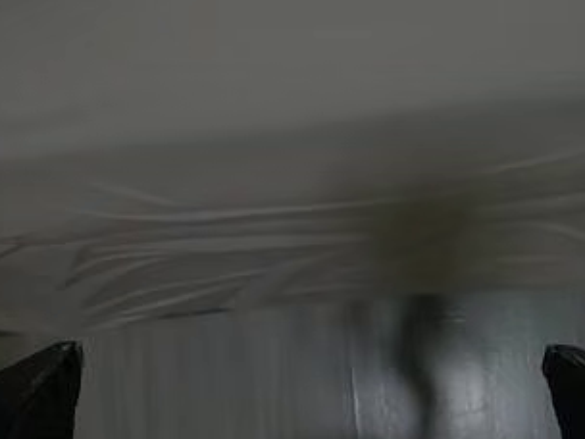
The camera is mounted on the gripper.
Operator: Estimate the true distance between point column 243, row 66 and point column 6, row 12. I need it in cm. Number only.
Robot: 9.8
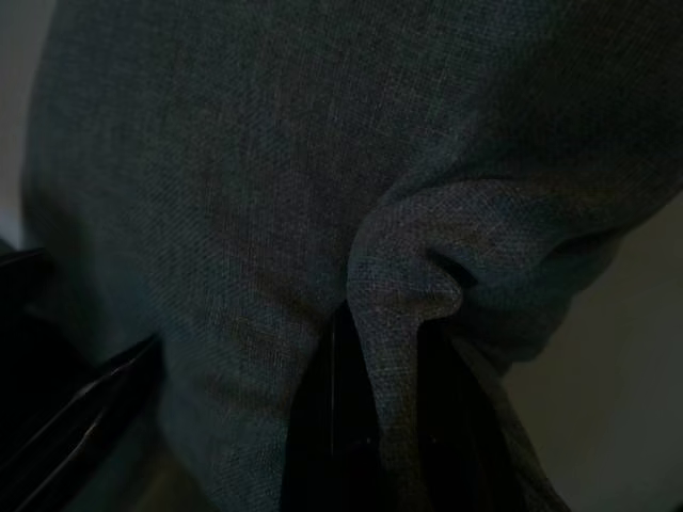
Operator: Estimate the true distance between point column 232, row 440 and point column 162, row 109. I need it in cm. Number only.
Robot: 7.6
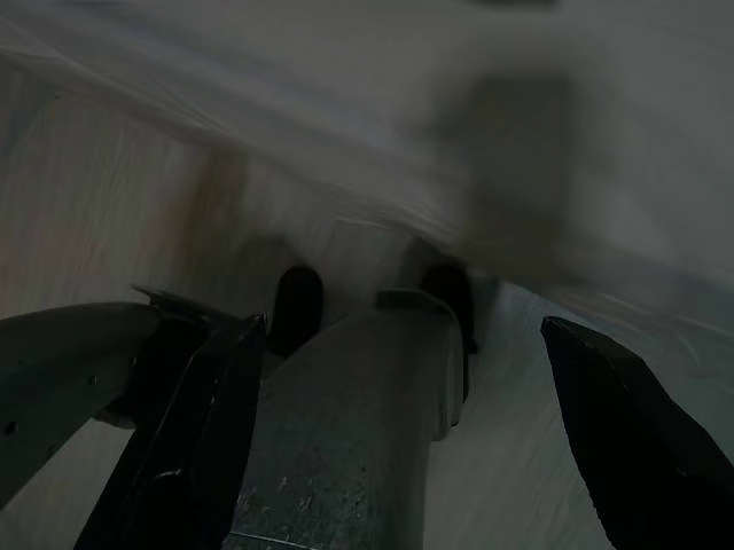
Operator: Estimate the true distance between point column 579, row 366 and point column 231, row 472. I need it in cm. Number only.
Robot: 6.9
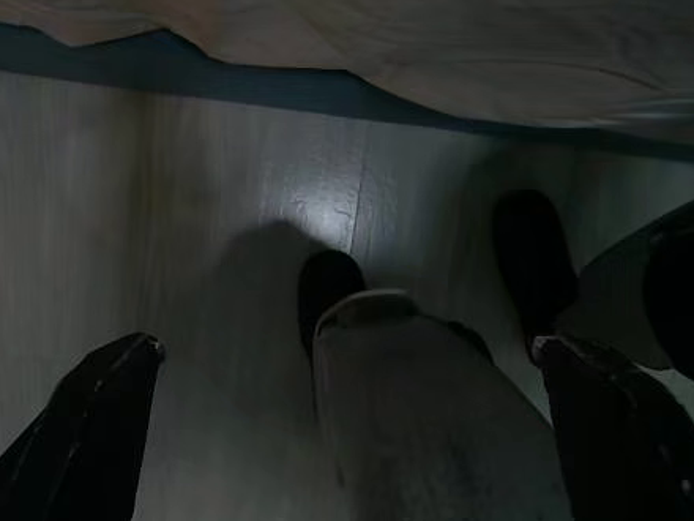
Operator: Estimate the true distance between point column 453, row 157 and point column 414, row 234. I need it in cm. Number only.
Robot: 8.3
